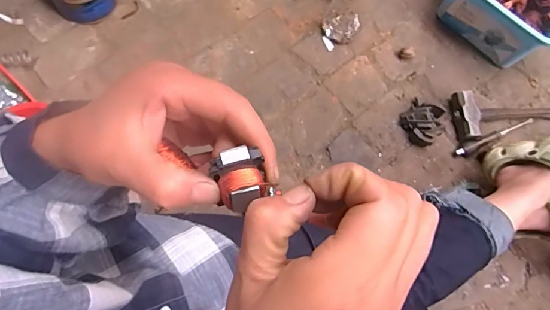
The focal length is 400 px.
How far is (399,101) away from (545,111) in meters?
0.31

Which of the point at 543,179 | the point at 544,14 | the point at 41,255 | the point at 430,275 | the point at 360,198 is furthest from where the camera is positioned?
the point at 544,14

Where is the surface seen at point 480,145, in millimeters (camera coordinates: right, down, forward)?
(432, -22, 899)

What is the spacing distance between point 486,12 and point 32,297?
952 mm

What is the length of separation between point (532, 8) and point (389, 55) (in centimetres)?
31.0

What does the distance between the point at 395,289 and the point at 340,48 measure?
2.752 ft

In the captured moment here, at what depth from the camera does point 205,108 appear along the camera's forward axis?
208mm

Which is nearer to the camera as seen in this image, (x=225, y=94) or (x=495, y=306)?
(x=225, y=94)

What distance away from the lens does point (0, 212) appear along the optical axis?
260 millimetres

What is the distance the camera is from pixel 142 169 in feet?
0.64

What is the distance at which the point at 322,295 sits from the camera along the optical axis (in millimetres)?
165

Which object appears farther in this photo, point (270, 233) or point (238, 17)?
point (238, 17)

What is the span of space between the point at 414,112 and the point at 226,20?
0.48 meters

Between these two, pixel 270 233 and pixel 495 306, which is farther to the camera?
pixel 495 306

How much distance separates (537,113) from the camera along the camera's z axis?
93.5 cm

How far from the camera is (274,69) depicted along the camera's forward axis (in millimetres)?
944

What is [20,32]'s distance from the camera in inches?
35.95

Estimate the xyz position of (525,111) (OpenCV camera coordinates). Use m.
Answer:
(0.548, -0.098, 0.935)

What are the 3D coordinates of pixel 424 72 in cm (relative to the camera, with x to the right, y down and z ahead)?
(34.1, -19.2, 95.4)

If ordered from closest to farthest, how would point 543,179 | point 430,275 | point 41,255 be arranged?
point 41,255 → point 430,275 → point 543,179

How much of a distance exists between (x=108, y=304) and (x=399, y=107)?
76.3cm

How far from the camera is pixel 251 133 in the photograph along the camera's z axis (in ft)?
0.68

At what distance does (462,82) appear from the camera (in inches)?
37.49
